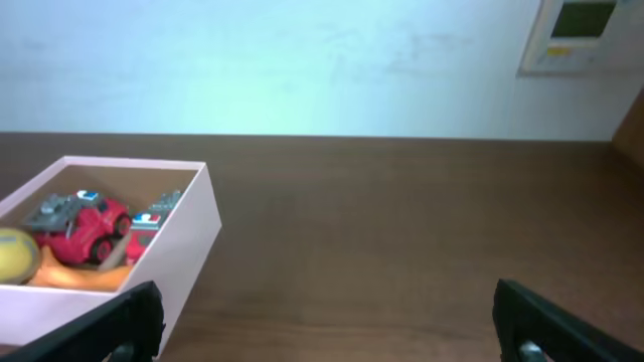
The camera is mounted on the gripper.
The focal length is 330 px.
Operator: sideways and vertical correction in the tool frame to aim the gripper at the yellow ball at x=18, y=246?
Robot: Shift 28.7 cm to the left and 11.5 cm down.
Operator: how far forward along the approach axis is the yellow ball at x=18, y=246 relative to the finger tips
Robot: It's 18.0 cm.
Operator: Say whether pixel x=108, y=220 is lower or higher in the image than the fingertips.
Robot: Pixel x=108, y=220 is higher in the image.
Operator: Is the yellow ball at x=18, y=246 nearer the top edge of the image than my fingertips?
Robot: Yes.
